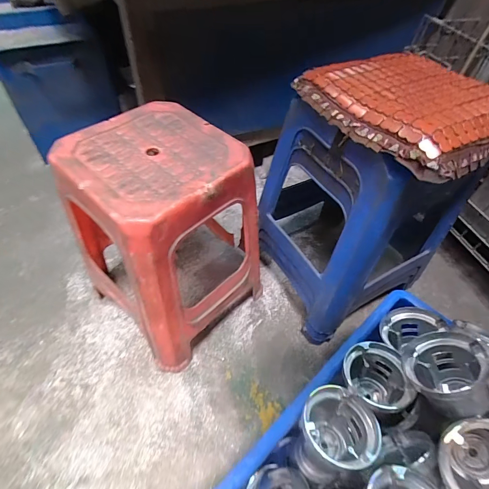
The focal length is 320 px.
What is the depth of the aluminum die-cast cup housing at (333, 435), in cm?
41.8
